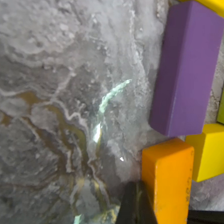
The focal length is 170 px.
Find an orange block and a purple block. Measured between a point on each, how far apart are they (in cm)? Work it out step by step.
Orange block: at (168, 185), depth ≈ 9.1 cm
Purple block: at (186, 67), depth ≈ 8.1 cm
Offset in the image plane ≈ 5.8 cm
Depth offset = 9.1 - 8.1 = 1.0 cm
Straight-line distance = √(offset in the image plane² + depth offset²) = √(5.8² + 1.0²) = 5.9 cm
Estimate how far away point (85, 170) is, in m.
0.080
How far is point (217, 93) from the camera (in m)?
0.124
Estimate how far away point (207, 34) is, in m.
0.084
